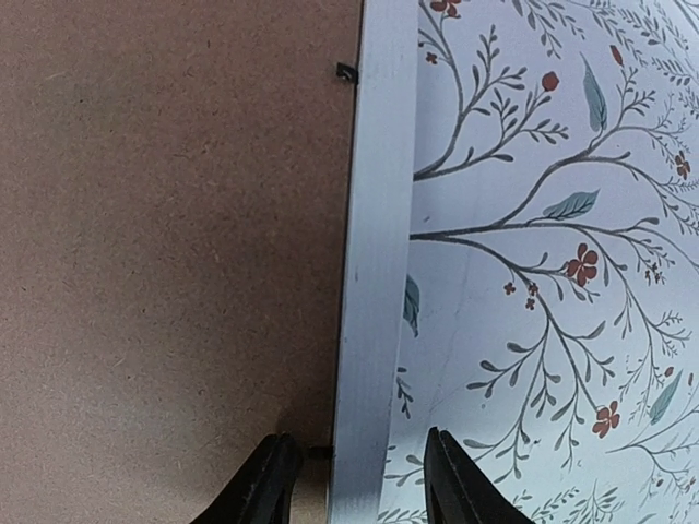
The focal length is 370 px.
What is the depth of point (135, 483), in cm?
8.9
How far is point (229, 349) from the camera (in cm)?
9.2
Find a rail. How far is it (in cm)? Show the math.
Location: (377, 251)
Edge pixels: (345, 260), (406, 264)
Span in the image = sqrt((406 - 345)^2 + (264 - 260)^2) = 61 px
True span: about 1.6 cm
Depth = focal length * true span / span in the image = 370 * 1.6 / 61 = 9.7 cm
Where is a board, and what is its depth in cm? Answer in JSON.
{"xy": [165, 241], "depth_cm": 8.7}
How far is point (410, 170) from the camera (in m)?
0.093
